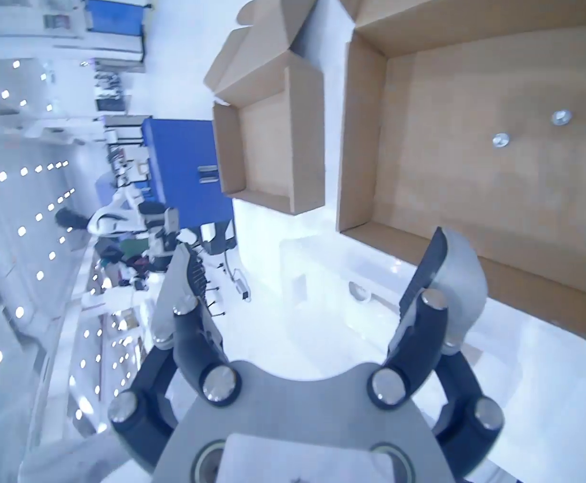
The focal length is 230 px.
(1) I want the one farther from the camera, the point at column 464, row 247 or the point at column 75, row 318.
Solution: point at column 75, row 318
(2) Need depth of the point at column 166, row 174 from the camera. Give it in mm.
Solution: 1206
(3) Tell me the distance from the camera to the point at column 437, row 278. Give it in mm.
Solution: 82
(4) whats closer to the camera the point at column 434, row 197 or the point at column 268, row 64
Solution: point at column 434, row 197
